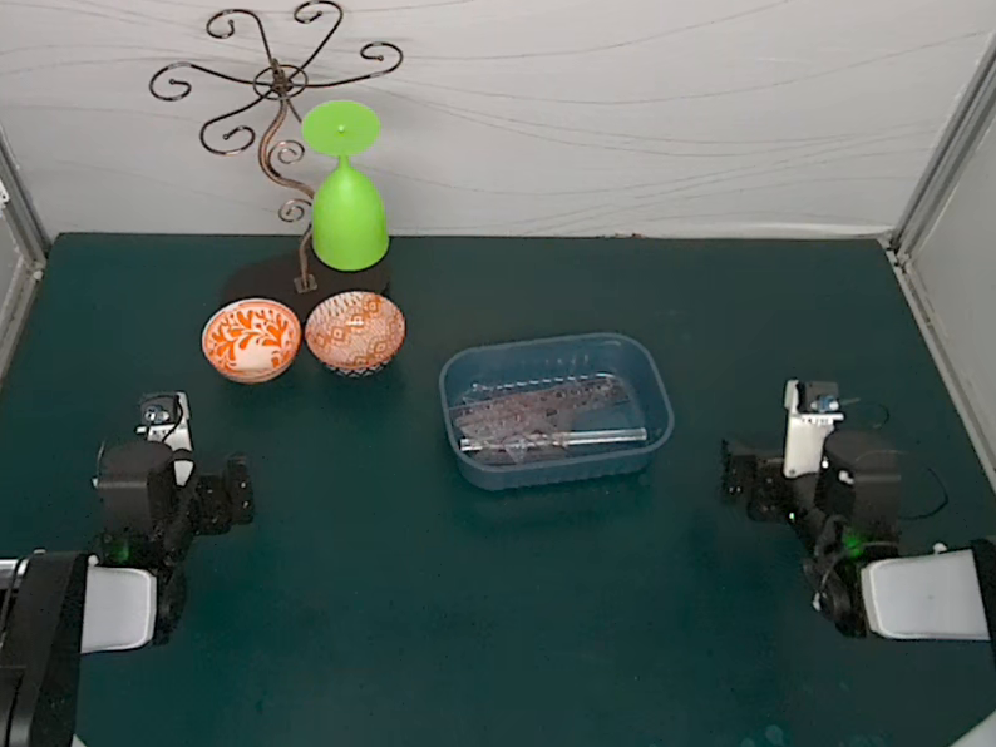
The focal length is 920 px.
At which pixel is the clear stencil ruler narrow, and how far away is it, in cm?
(488, 407), 105.0 cm
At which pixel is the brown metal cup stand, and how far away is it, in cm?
(227, 138), 87.3 cm
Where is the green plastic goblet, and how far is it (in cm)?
(349, 233), 95.5 cm
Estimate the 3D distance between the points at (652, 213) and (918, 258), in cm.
37.9
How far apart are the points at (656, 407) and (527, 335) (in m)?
0.167
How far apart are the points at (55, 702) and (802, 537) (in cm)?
62.6
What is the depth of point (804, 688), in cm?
86.3
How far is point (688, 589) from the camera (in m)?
0.925
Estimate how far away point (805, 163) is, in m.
1.189
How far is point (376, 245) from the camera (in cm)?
97.6
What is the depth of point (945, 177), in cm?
115.8
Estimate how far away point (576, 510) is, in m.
1.006
